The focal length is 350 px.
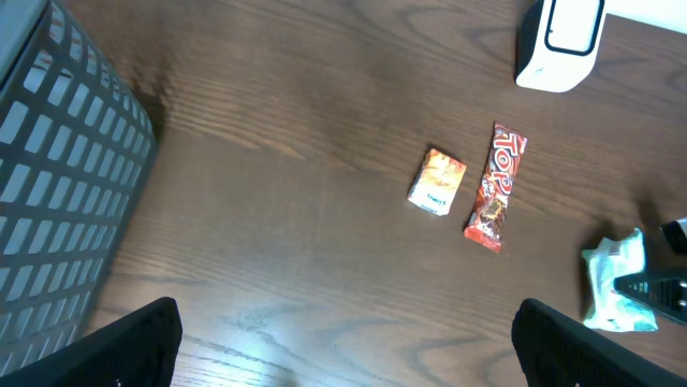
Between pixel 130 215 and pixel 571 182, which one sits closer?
pixel 130 215

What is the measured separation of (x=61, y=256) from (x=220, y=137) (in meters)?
0.224

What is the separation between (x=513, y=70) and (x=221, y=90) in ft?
1.414

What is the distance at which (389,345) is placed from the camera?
44.7cm

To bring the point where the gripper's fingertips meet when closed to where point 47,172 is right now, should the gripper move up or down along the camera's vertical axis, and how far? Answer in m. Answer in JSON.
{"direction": "up", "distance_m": 0.049}

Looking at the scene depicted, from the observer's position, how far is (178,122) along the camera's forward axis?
1.524 feet

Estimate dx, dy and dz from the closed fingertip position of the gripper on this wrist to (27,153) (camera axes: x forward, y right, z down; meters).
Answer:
(0.134, -0.211, -0.061)

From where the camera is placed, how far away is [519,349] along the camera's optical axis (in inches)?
3.67

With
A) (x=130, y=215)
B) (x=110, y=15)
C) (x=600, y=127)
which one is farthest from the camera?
(x=600, y=127)

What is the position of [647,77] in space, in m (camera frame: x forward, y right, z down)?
(0.548, 0.480, -0.184)

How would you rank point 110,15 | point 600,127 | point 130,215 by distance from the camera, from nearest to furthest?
1. point 130,215
2. point 110,15
3. point 600,127

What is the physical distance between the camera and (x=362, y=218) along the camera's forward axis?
0.469 metres

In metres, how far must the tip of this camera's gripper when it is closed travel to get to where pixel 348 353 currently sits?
0.384

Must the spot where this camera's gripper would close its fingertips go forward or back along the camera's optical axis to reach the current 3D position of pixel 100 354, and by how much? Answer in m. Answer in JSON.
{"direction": "back", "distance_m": 0.029}

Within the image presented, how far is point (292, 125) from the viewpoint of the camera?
1.572 feet

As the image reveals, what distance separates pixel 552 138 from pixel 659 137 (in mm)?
179

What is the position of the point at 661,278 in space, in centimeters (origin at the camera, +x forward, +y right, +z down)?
(40.9, 37.5, 10.1)

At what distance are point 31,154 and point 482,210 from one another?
0.467 meters

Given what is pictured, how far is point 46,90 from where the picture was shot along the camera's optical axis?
0.232m

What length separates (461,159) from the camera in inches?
19.50

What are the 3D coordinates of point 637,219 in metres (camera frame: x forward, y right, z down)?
(0.508, 0.429, 0.038)

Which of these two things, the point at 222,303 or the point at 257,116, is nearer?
the point at 222,303

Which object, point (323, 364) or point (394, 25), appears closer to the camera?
point (323, 364)

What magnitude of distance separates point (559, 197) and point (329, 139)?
343 mm

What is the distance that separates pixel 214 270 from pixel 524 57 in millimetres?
521

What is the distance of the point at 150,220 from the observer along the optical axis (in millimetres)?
442

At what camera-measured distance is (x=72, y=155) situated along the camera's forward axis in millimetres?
277
